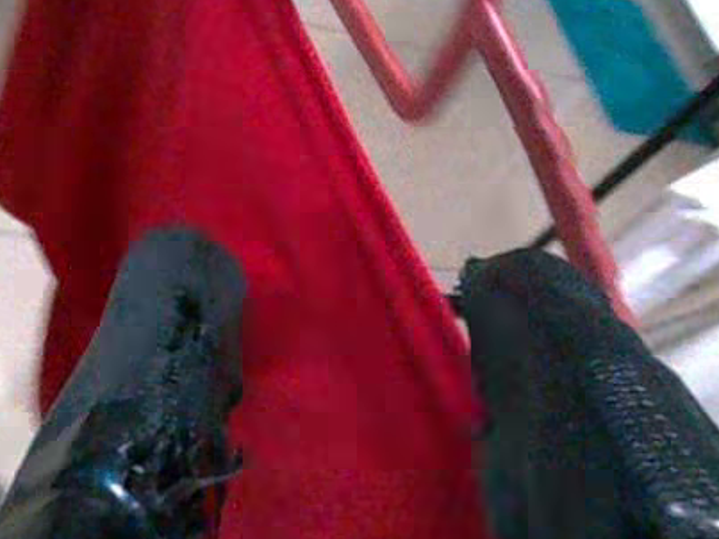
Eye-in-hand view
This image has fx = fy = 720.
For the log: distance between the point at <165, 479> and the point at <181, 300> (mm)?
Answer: 19 mm
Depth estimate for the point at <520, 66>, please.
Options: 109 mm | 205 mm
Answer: 109 mm
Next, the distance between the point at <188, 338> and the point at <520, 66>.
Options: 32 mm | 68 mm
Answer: 68 mm
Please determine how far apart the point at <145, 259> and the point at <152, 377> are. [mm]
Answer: 17 mm
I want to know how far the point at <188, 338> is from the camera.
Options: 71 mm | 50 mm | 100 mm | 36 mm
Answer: 71 mm
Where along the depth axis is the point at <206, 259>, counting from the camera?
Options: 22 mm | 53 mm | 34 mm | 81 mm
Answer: 81 mm
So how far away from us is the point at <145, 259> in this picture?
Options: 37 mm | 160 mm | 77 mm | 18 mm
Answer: 77 mm
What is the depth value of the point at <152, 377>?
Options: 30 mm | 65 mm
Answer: 65 mm
